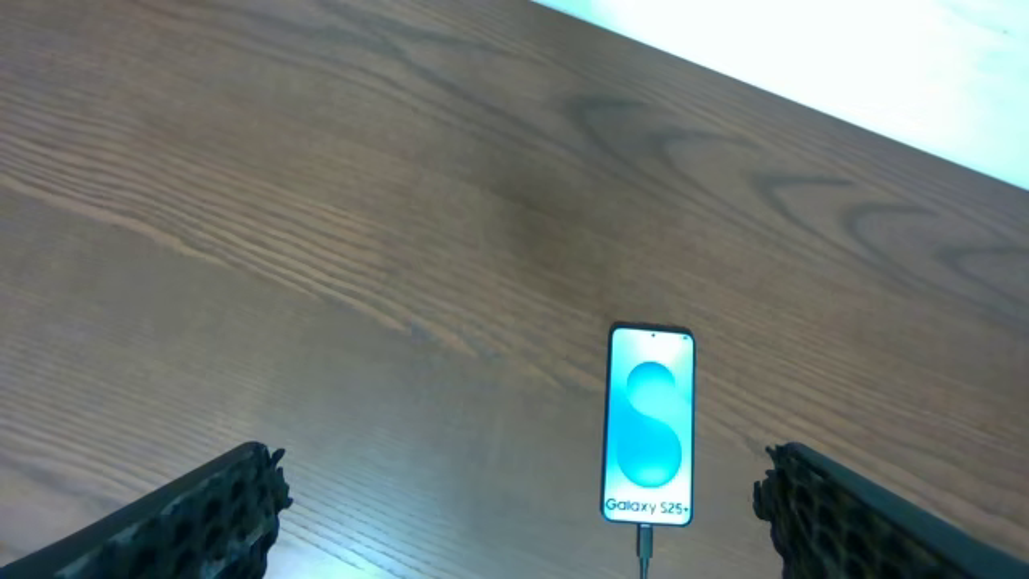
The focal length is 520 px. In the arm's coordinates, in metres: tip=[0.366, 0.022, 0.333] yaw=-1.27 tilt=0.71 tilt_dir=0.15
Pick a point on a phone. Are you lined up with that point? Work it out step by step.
Phone: at (651, 351)
Going straight down, the gripper lands at: (460, 433)
Error right in the picture ≈ 0.160 m
Error up in the picture ≈ 0.070 m
Picture right, in the arm's axes = (cos(yaw), sin(yaw)) = (cos(-1.27), sin(-1.27)) = (0.296, -0.955)
Picture up, in the arm's axes = (-sin(yaw), cos(yaw)) = (0.955, 0.296)
Move = error right × picture right + error up × picture up = 0.160 × (0.296, -0.955) + 0.070 × (0.955, 0.296) = (0.114, -0.132) m
Goal = tip + move = (0.366, 0.022) + (0.114, -0.132) = (0.480, -0.110) m
Distance to move = √(0.114² + (-0.132)²) = 0.174 m
Lined up (within 0.02 m)? 0.174 ≥ 0.02, so no
